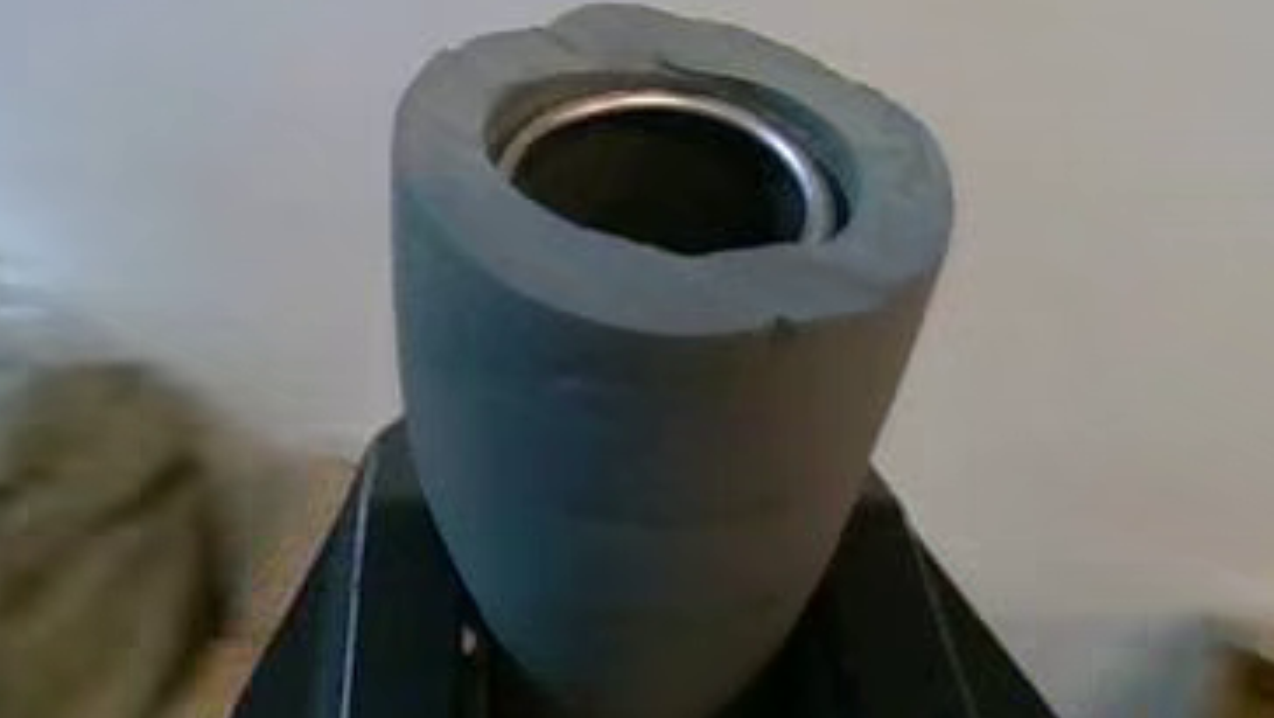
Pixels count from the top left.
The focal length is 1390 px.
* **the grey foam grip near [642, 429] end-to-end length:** 4cm
